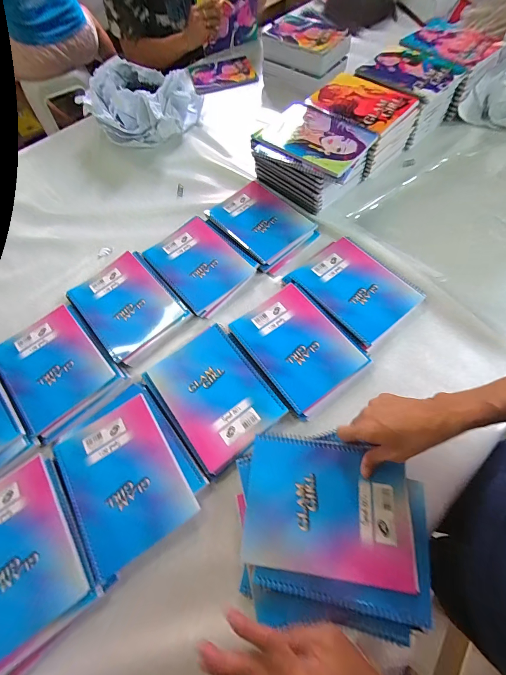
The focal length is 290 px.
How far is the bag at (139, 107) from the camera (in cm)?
80.2
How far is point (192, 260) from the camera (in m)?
0.588
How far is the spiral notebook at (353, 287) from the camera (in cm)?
55.1
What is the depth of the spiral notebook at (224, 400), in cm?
47.5
